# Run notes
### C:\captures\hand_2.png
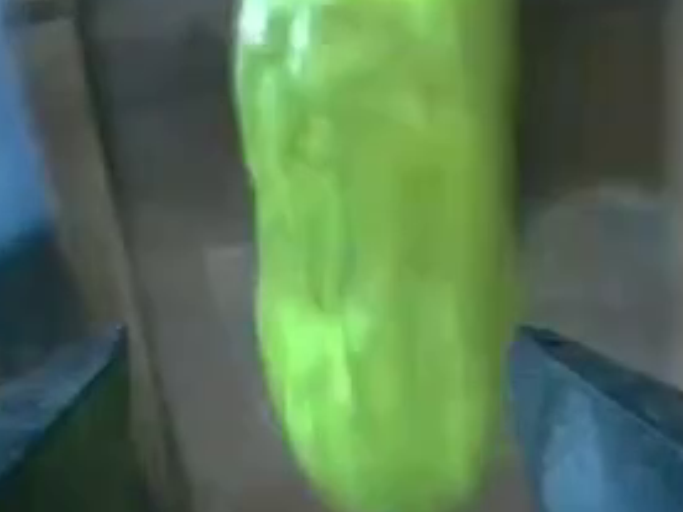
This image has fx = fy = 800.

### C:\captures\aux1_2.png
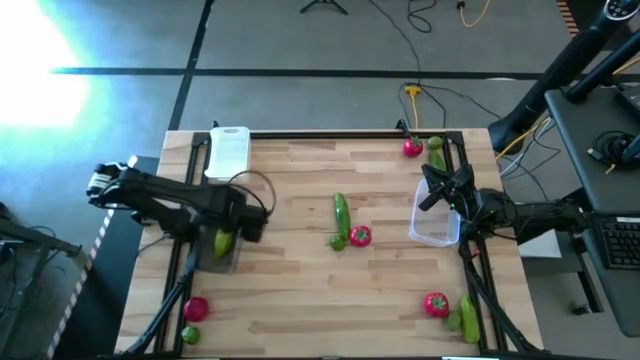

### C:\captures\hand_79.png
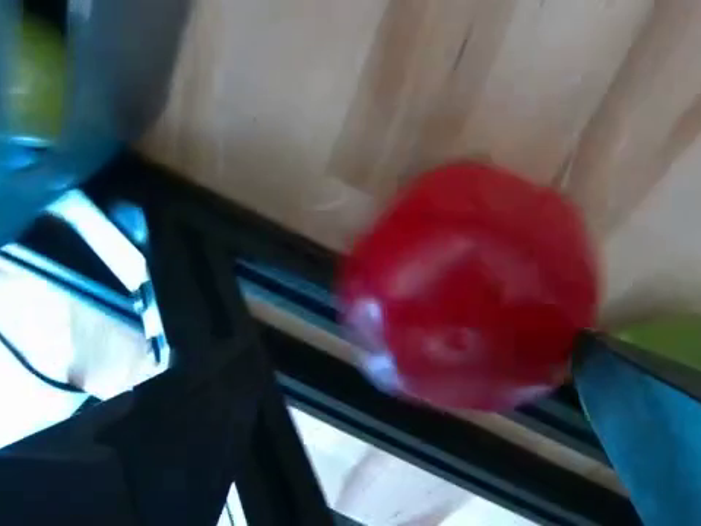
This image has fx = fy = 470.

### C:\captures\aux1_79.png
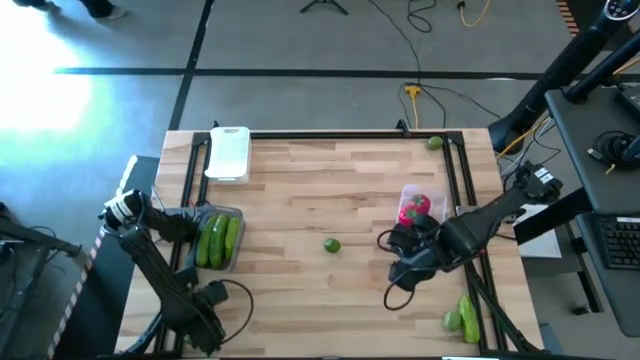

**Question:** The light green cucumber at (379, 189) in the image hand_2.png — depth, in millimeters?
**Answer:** 126

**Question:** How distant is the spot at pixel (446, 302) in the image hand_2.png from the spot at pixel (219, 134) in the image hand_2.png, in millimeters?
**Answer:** 73

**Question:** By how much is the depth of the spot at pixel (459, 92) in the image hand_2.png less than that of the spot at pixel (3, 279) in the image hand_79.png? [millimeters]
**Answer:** 121

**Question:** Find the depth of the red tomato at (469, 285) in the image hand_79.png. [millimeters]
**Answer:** 115

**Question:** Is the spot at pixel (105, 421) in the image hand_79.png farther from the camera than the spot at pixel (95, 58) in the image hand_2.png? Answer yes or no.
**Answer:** no

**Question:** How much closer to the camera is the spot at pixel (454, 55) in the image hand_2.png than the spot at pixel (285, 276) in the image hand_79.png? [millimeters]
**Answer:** 56

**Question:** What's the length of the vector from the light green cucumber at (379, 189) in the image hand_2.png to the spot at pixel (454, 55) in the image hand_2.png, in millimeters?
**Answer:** 23

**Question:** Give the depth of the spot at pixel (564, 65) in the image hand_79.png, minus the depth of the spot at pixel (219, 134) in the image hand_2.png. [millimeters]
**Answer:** -52

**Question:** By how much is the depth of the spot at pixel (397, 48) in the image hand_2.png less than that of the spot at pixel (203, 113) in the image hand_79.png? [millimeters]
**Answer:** 48

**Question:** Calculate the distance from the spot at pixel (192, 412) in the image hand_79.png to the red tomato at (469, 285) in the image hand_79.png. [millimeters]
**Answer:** 70

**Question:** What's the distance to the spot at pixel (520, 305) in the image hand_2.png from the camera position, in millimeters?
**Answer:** 183

